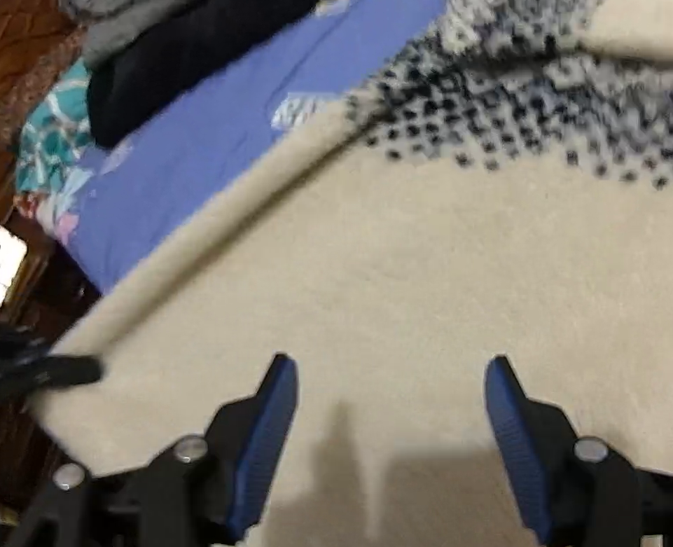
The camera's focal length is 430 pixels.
what is distance of the spot at (120, 248) to the camera Answer: 373 mm
Less than 99 mm between the lens and the spot at (246, 369)? Return a boolean. Answer: false
Is distance camera to the spot at (191, 78) smaller than 300 mm? Return a boolean. Answer: false
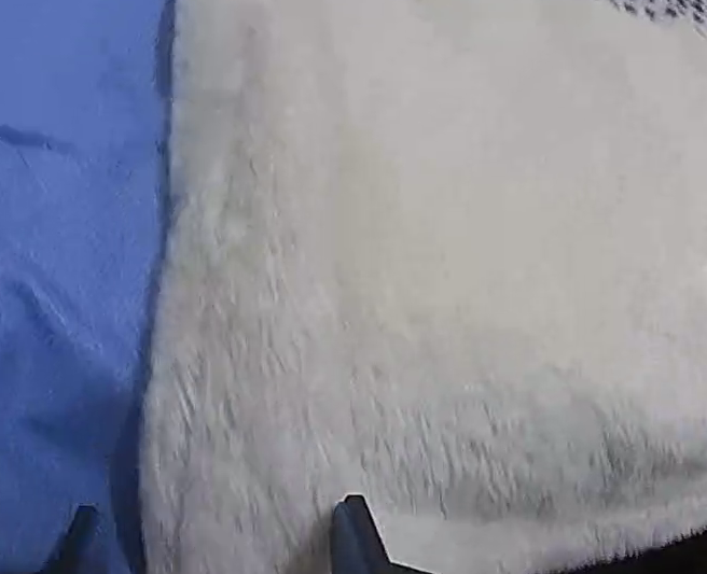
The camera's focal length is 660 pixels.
what is distance of the cream fleece sweater at (483, 228) to the camera Answer: 171 mm
Less than 500 mm between the lens and the spot at (516, 122)? Return a boolean. Answer: true
Is distance camera to the spot at (631, 87) smaller than 100 mm? Return a boolean. Answer: false
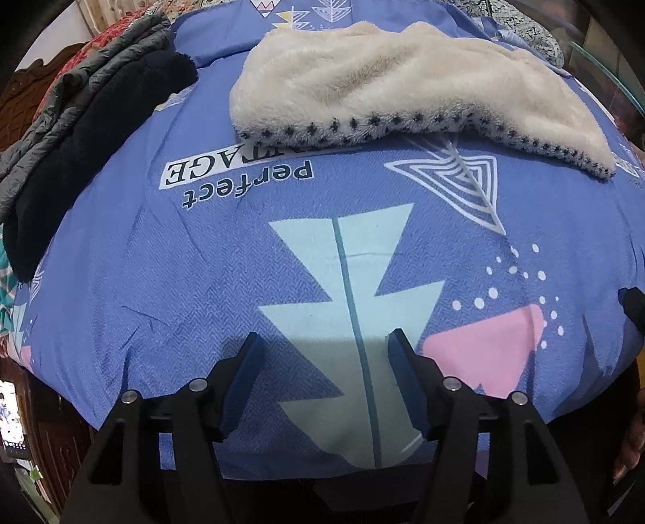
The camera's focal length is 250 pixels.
what is distance of the cream fleece garment at (403, 81) to the camera Answer: 130 mm
Less than 80 mm between the lens and the blue printed bedsheet at (202, 282)? Return a boolean. Answer: false
Is distance camera to the spot at (232, 391) smaller than 40 mm? Return a boolean. Answer: false
